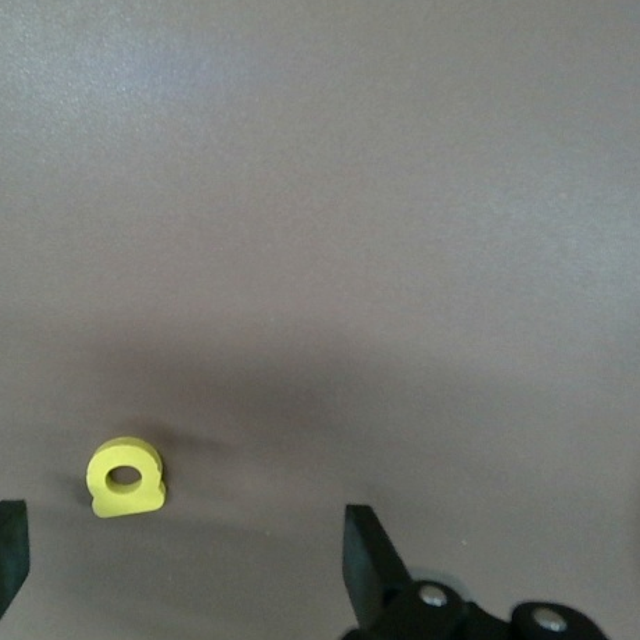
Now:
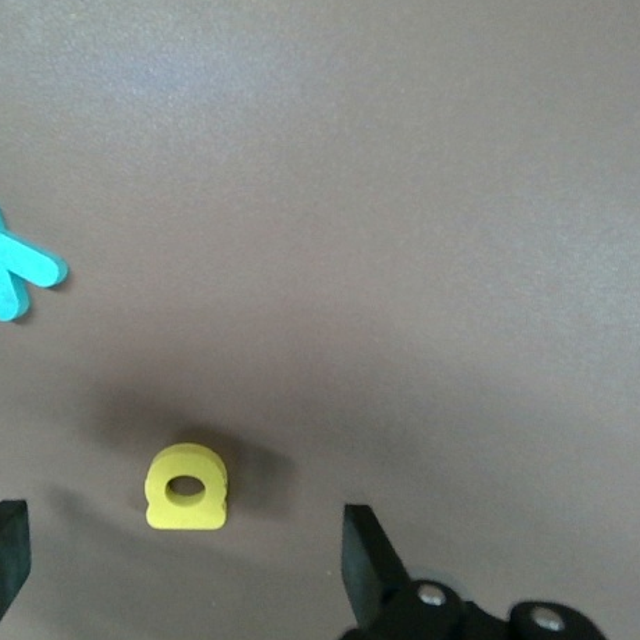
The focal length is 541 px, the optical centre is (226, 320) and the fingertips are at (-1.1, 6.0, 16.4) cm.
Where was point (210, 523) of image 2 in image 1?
[151, 506]
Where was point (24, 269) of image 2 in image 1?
out of view
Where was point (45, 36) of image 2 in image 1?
out of view
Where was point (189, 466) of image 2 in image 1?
[125, 457]
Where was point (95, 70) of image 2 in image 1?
out of view
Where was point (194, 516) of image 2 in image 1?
[135, 501]
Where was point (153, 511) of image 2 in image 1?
[98, 502]
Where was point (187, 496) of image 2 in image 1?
[127, 484]
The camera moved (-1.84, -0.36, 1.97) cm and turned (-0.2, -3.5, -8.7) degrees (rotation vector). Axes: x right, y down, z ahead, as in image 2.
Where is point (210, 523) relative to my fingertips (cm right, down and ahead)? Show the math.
Match in image 1: (151, 506)
Lens distortion: small
With the camera's turn undone = (151, 506) rotated by (0.2, 3.5, 8.7) degrees = (158, 492)
Shift in x = 158 - 210 = -52 px
Pixels from centre = 158 - 226 = -68 px
Depth = (focal length · move right - pixels from centre · move ahead) / shift = (541 · (-1.84) - (-68) · 1.97) / (-52) = (-995.44 - (-133.96)) / (-52) = -861.48 / (-52) = 16.6 cm
Right of the camera = (x - centre x) · depth / focal length = (210 - 226) · 16.6 / 541 = -0.5 cm
Down from the camera = (y - centre y) · depth / focal length = (523 - 320) · 16.6 / 541 = 6.2 cm
Offset = (right, down, depth) - fingertips = (-0.5, 6.2, 16.6) - (-1.1, 6.0, 16.4) = (0.6, 0.2, 0.2) cm
If I closed now, would that point be between the fingertips? yes
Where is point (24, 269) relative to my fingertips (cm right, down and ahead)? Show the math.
Match in image 1: out of view, so can't triangulate
Depth ≈ 14.8 cm
Right of the camera = (x - centre x) · depth / focal length = (24 - 226) · 14.8 / 541 = -5.5 cm
Down from the camera = (y - centre y) · depth / focal length = (269 - 320) · 14.8 / 541 = -1.4 cm
Offset = (right, down, depth) - fingertips = (-5.5, -1.4, 14.8) - (-1.1, 6.0, 16.4) = (-4.4, -7.4, -1.6) cm
If I closed now, would that point be between the fingertips? no
